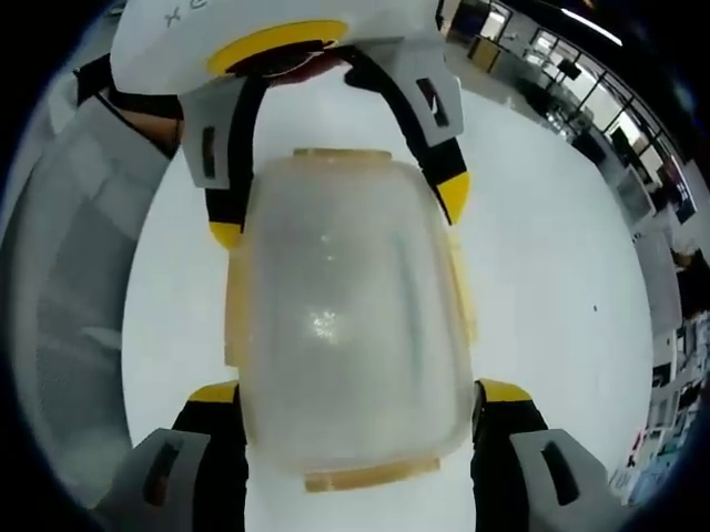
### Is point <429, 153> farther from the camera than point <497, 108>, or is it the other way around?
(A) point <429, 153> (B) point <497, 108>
B

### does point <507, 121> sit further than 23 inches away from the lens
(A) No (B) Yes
A

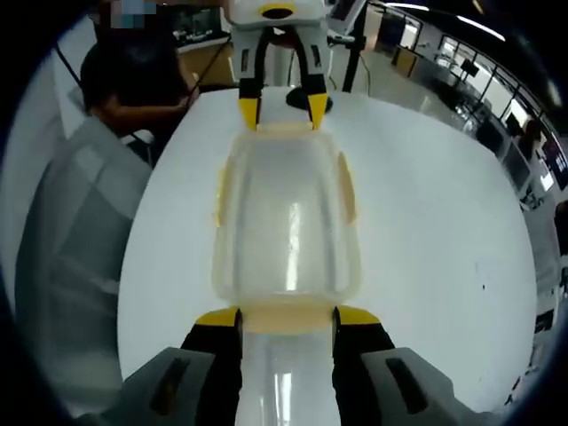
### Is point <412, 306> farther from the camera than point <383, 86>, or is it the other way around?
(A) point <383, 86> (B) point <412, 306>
A

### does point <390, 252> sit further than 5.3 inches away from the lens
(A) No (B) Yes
B

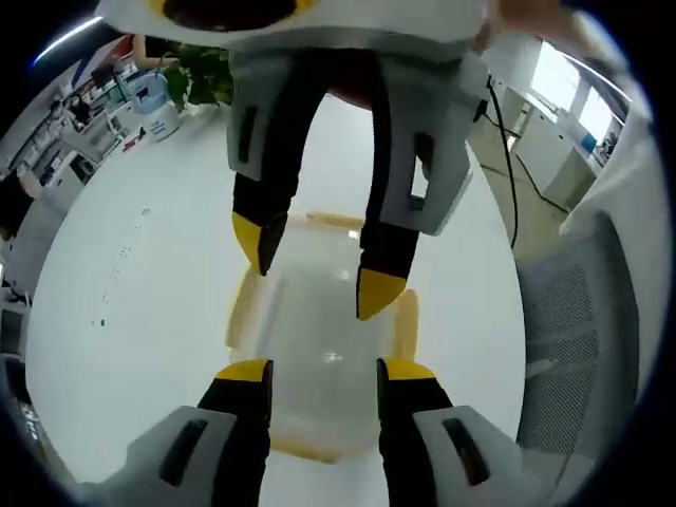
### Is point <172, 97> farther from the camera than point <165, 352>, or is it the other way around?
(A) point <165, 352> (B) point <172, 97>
B

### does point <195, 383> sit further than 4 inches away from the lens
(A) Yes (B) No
A

